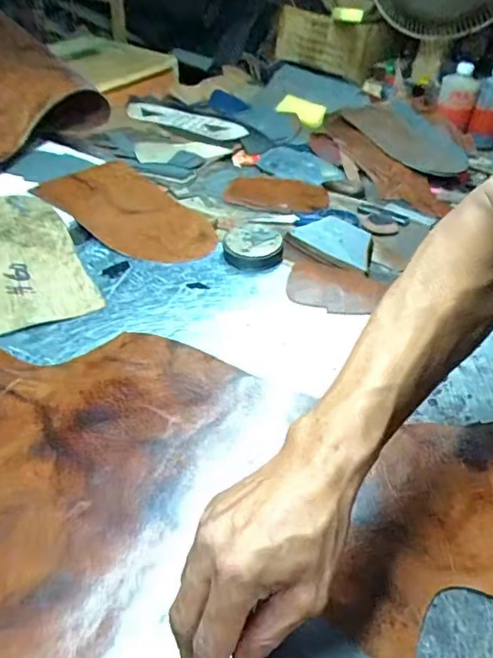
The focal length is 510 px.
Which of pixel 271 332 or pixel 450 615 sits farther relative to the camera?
pixel 271 332

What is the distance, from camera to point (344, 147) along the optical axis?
98.4 cm

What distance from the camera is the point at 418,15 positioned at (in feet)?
3.49

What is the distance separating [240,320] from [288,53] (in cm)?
92.5

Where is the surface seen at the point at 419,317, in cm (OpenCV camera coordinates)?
(11.1, -0.7, 32.8)

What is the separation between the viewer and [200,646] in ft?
0.87

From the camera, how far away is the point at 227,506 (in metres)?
0.30

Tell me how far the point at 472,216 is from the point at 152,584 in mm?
332

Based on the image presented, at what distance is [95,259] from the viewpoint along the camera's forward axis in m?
0.65

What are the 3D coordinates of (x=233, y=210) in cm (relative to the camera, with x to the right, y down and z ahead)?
(-2.0, -18.6, 80.1)

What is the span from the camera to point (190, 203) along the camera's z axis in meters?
0.83

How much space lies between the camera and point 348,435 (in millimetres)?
299

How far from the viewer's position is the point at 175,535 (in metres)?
0.37

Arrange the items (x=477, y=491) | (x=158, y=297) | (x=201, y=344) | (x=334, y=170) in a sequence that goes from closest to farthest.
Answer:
(x=477, y=491), (x=201, y=344), (x=158, y=297), (x=334, y=170)

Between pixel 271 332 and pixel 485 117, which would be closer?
pixel 271 332

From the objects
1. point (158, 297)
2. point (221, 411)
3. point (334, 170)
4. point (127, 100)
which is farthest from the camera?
point (127, 100)

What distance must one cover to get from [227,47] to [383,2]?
39.7 cm

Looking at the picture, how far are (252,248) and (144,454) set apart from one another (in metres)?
0.32

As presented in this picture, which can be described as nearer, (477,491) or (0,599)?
(0,599)

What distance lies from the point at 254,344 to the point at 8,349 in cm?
25.1

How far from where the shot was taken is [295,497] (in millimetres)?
283

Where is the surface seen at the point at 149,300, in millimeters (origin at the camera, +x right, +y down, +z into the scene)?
(-112, -32, 590)

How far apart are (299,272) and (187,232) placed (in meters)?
0.17
